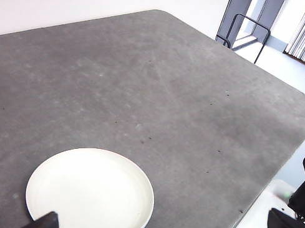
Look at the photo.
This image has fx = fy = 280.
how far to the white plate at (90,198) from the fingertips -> 15.5 in
